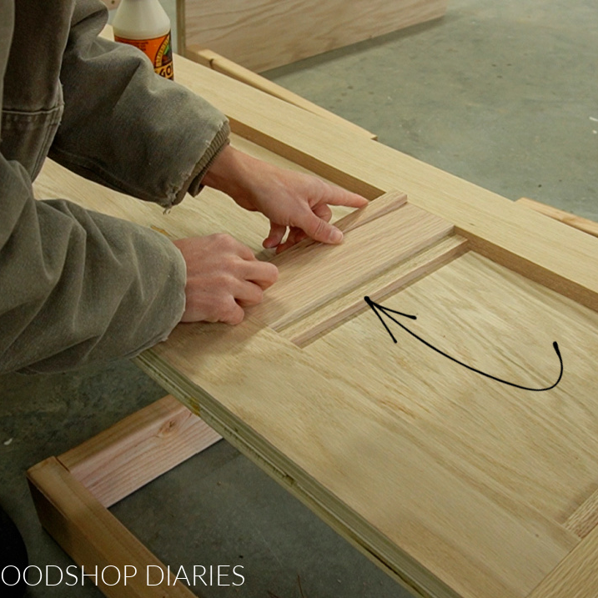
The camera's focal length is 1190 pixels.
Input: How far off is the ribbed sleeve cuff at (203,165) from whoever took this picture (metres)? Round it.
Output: 1.13
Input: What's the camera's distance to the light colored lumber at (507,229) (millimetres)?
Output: 1226
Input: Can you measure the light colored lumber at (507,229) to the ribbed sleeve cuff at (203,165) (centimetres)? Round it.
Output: 32
